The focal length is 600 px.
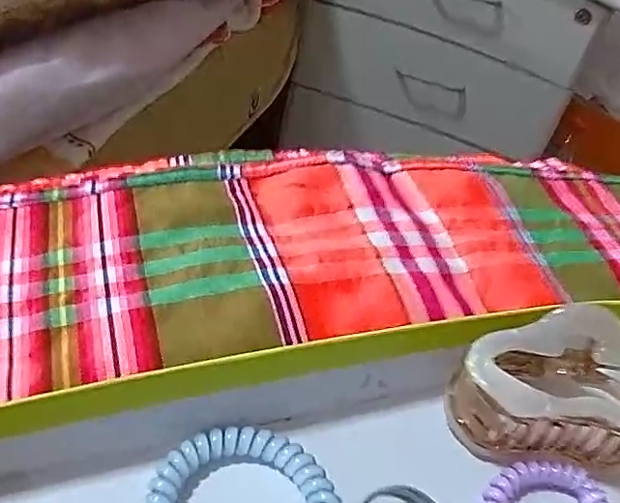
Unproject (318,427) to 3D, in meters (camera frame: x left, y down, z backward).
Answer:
(-0.003, 0.055, -0.182)

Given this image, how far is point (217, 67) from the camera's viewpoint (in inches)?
27.21

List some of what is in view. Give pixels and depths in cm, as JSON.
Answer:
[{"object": "tray", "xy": [43, 400], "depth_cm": 14.0}]

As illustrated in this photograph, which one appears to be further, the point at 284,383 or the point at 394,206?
the point at 394,206

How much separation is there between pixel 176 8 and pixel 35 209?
37.0 centimetres

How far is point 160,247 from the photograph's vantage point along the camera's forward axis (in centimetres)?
22.9

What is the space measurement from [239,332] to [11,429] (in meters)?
0.085

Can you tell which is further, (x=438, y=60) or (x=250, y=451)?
(x=438, y=60)

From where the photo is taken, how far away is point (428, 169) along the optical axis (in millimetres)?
306

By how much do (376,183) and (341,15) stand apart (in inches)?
23.51

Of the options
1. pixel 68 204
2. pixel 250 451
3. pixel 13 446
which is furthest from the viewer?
pixel 68 204

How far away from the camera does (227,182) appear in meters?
0.268

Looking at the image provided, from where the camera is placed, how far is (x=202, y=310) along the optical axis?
8.14 inches

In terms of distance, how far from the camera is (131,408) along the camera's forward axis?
0.505 feet

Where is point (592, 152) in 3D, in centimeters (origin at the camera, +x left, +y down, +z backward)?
(-51.1, -20.7, -100.9)

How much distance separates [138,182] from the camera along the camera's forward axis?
10.05 inches

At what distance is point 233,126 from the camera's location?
0.787 m

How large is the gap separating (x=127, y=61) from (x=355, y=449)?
16.87 inches
